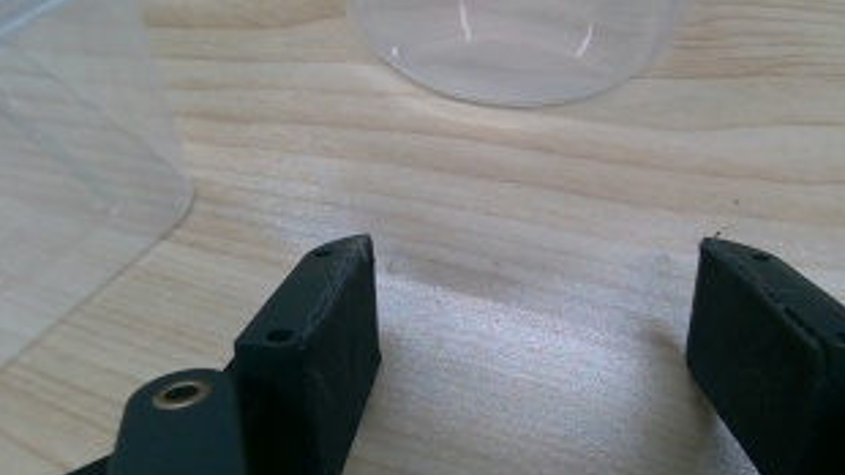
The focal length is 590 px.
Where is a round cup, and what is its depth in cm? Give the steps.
Pixel: (519, 20)
Opposite edges: (352, 20), (682, 20)
Span in the image = 682 - 352 = 330 px
True span ≈ 8.5 cm
Depth = focal length · true span / span in the image = 590 · 8.5 / 330 = 15.2 cm
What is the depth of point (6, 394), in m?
0.102
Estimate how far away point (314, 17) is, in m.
0.152
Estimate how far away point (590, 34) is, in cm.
15.0
